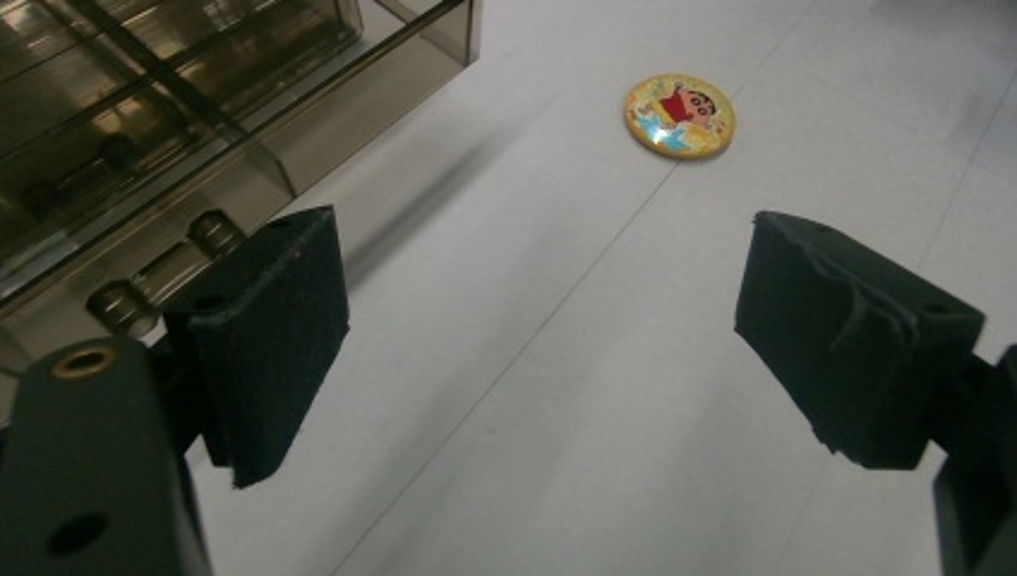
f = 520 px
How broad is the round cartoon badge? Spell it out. Four centimetres.
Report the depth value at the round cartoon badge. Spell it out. Twenty-one centimetres.
